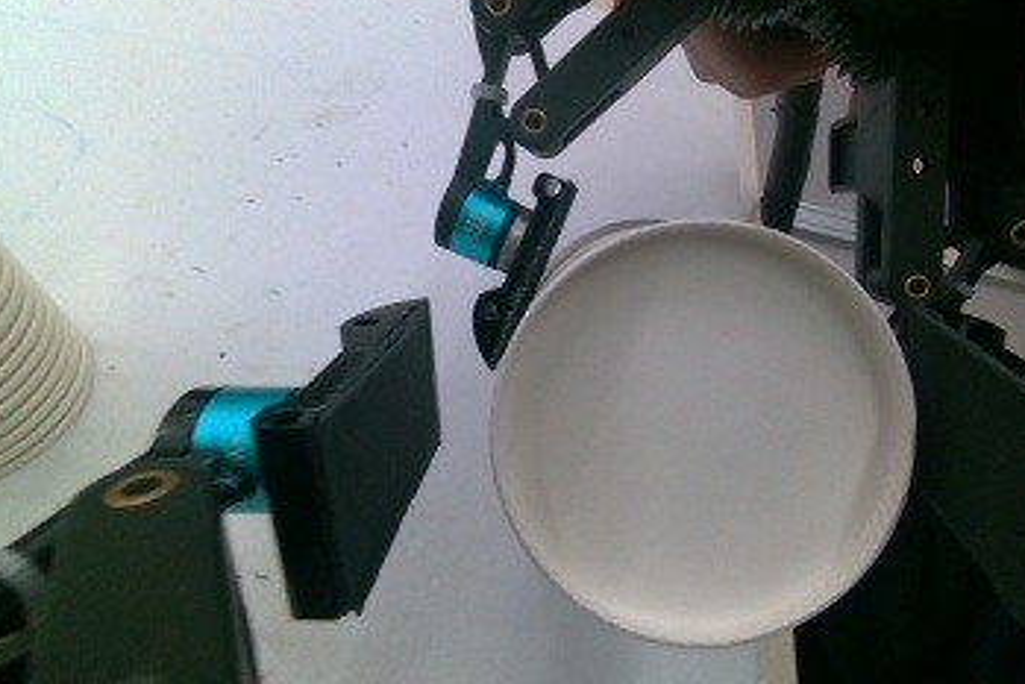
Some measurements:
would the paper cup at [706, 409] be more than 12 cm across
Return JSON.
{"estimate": false}
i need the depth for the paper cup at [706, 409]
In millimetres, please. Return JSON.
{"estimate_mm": 85}
